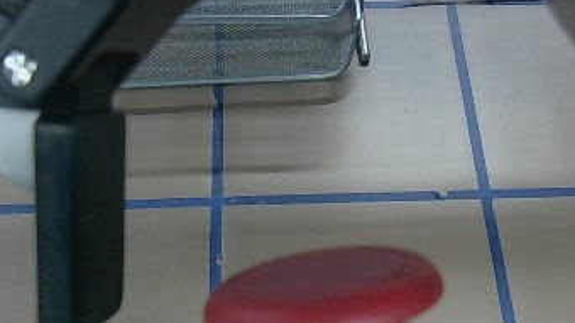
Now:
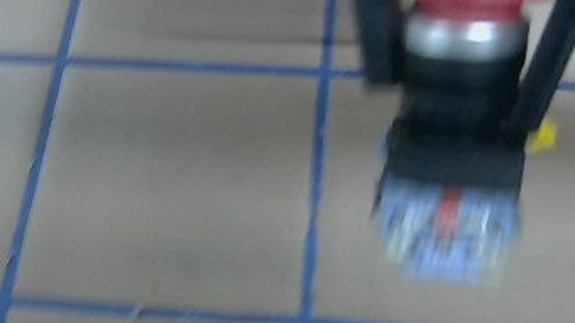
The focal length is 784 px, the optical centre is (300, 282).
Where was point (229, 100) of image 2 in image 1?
hidden
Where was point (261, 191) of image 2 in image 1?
out of view
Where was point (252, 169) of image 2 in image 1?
[148, 309]
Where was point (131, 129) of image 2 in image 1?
[18, 278]
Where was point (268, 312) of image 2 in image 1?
out of view
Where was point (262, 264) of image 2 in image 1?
out of view
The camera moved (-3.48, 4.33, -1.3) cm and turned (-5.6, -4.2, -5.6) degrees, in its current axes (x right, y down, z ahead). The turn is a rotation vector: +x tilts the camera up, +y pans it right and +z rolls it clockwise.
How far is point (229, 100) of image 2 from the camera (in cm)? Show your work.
Same point in image 1: hidden, so can't triangulate
Depth: about 68.2 cm
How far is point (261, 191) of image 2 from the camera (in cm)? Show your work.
Same point in image 1: out of view, so can't triangulate
Depth: about 64.8 cm
